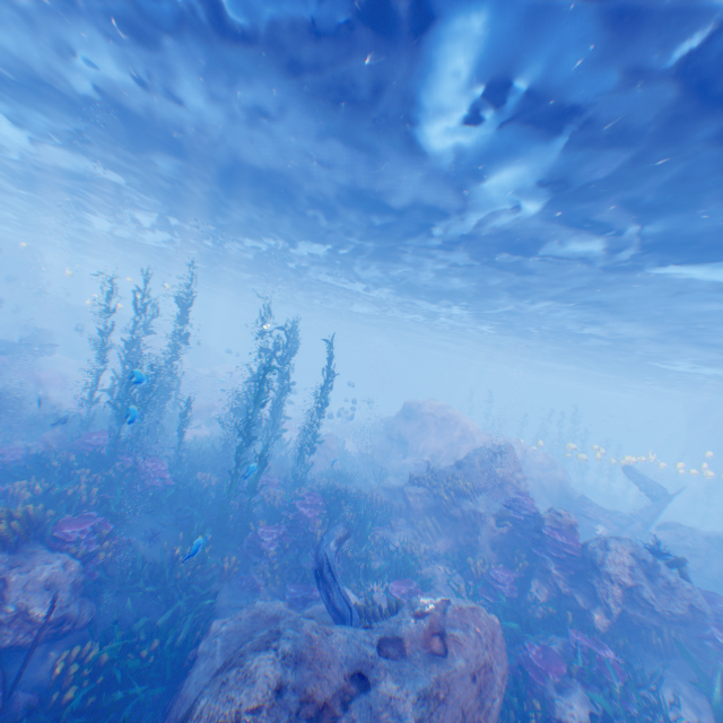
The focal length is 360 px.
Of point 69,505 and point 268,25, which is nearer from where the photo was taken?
point 268,25

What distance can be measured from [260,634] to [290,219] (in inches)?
652

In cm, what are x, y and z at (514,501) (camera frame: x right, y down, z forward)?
(517, 472, 1222)

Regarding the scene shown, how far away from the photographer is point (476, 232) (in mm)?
14492

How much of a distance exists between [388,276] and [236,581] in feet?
60.1

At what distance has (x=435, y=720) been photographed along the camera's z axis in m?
5.32

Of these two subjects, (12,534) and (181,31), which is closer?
(12,534)

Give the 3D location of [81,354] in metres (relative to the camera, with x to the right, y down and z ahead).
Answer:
(-28.35, -0.74, 36.66)

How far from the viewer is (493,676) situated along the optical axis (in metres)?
6.50

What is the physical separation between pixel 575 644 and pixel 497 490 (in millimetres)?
6344

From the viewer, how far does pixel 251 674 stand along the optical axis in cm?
483

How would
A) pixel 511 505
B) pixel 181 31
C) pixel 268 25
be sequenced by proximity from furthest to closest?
pixel 511 505
pixel 181 31
pixel 268 25

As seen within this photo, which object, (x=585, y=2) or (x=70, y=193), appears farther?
(x=70, y=193)

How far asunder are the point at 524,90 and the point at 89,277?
85696mm

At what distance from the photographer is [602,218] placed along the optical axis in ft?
37.9

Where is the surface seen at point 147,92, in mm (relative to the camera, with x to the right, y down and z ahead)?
(-6278, -7901, 10602)

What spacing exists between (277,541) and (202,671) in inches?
191

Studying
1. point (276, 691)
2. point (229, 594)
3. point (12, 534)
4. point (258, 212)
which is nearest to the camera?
point (276, 691)

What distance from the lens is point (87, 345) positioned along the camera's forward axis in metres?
36.9

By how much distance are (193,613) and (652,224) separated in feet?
54.7

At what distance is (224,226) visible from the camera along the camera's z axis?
21.1m

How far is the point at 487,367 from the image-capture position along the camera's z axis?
213 ft

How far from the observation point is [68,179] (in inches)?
761
